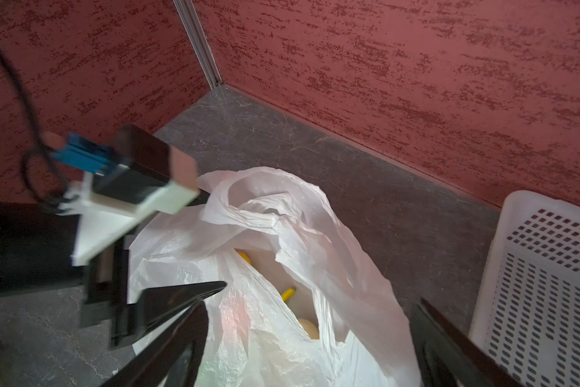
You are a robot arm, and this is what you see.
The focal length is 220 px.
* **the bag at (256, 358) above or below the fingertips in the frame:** below
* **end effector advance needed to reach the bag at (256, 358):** 10.4 cm
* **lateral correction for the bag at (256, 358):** left
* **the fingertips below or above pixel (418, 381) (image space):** above
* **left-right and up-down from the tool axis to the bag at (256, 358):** left 6.7 cm / down 22.8 cm
